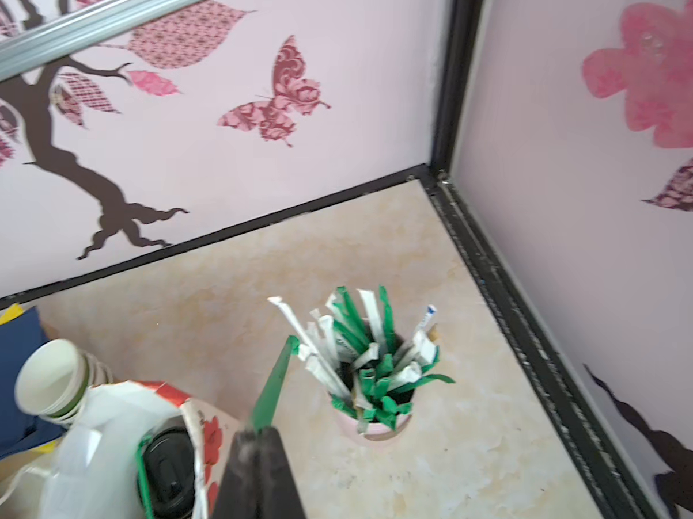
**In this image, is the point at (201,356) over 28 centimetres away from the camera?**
yep

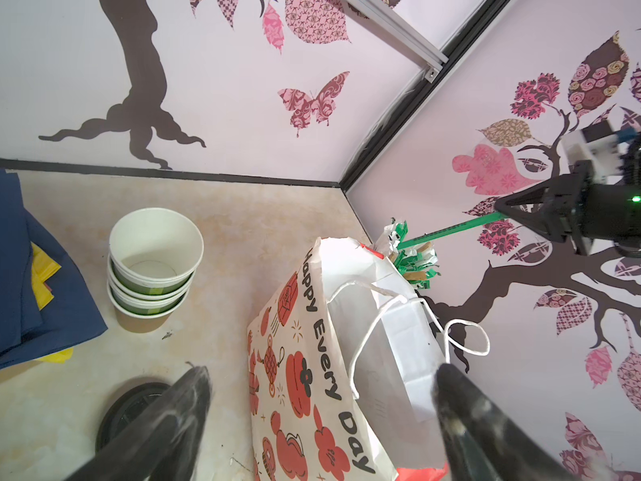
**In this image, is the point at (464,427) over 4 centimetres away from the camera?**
yep

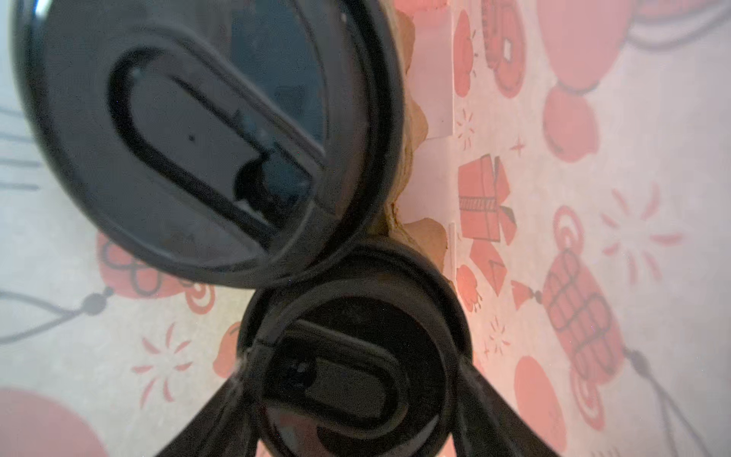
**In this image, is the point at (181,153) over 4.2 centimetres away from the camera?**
yep

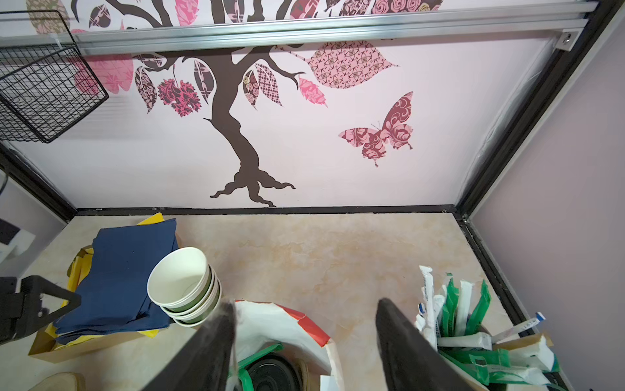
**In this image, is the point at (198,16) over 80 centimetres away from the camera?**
nope

